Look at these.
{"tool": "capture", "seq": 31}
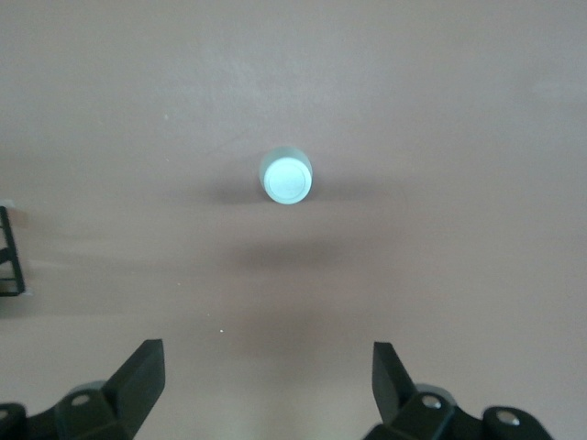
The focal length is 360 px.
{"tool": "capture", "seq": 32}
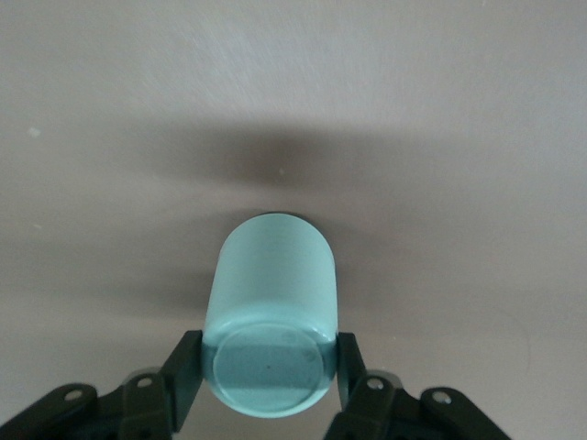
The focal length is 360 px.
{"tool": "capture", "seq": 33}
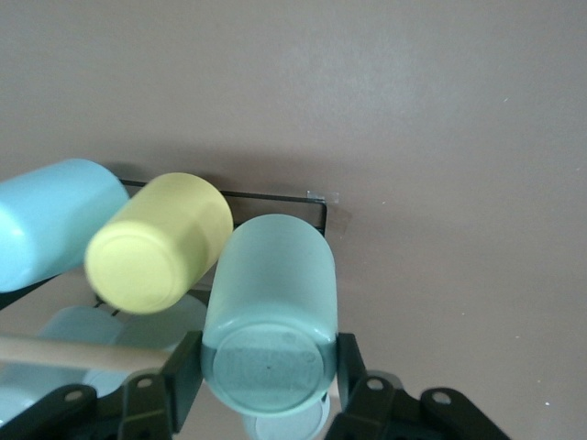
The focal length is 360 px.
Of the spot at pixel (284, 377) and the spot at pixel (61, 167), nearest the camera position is the spot at pixel (284, 377).
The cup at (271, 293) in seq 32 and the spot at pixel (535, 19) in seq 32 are 0.199 m apart.
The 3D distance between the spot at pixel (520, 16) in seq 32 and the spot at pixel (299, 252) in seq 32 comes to 0.172 m.
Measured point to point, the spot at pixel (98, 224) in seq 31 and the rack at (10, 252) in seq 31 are 0.130 m apart.
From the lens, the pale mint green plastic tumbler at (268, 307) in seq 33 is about 0.137 m away.
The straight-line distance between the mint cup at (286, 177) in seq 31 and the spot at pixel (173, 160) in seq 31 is 0.173 m.
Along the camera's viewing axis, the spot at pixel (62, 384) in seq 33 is 0.224 m out.
